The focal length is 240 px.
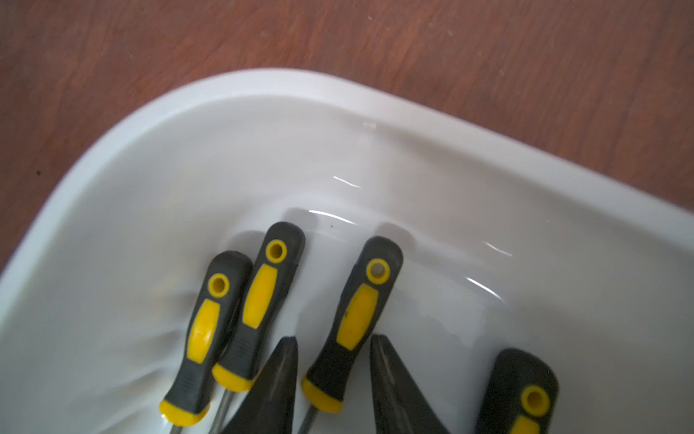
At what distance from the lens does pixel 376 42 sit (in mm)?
121

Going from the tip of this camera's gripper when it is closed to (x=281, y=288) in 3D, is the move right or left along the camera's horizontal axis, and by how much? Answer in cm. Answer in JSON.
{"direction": "left", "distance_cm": 2.3}

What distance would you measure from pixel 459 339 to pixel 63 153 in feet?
0.663

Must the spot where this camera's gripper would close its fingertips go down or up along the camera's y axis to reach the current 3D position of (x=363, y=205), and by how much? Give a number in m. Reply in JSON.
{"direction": "up", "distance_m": 0.054}

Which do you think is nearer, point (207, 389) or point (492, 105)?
point (207, 389)

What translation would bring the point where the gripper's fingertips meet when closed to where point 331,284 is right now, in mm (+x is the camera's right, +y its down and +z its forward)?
(-4, -24, 4)

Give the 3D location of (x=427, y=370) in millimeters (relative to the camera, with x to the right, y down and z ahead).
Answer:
(34, 56, 94)

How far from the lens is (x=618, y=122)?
10.8 centimetres

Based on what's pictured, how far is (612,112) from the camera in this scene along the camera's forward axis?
10.8cm

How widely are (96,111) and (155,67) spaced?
1.44 inches

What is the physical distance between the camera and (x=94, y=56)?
130 millimetres

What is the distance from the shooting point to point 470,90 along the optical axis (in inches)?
4.50

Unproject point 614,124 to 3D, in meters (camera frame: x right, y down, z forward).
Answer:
(0.122, -0.037, 0.108)

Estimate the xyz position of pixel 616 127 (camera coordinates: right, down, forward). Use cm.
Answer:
(12.3, -3.6, 10.7)

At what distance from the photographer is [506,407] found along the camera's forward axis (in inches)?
3.16

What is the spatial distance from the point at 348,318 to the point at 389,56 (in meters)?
0.113

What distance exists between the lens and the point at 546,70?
0.371 ft

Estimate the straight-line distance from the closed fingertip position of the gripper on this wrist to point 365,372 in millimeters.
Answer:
12

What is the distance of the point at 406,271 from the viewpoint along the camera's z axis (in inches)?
3.86

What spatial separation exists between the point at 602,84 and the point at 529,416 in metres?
0.133

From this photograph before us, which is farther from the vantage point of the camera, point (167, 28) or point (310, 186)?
point (167, 28)

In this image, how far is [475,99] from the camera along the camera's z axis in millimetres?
114

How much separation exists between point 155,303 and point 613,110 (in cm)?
20.2

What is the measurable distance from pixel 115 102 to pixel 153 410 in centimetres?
13.6

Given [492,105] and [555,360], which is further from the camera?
[492,105]
